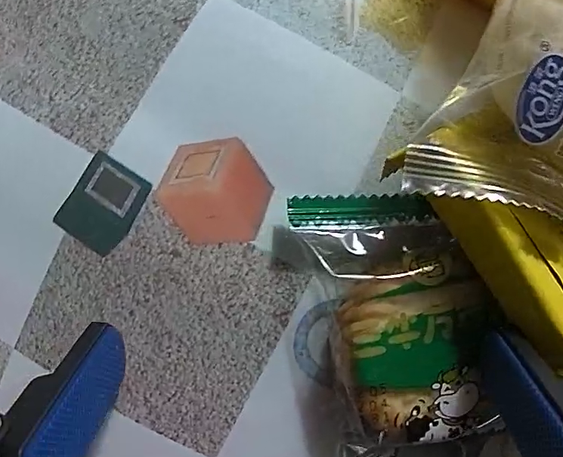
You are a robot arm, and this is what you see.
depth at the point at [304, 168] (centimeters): 13.1
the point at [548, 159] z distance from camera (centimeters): 8.8
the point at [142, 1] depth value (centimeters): 12.7
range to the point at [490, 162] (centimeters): 9.3
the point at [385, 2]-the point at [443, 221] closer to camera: point at [443, 221]
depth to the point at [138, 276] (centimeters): 12.3
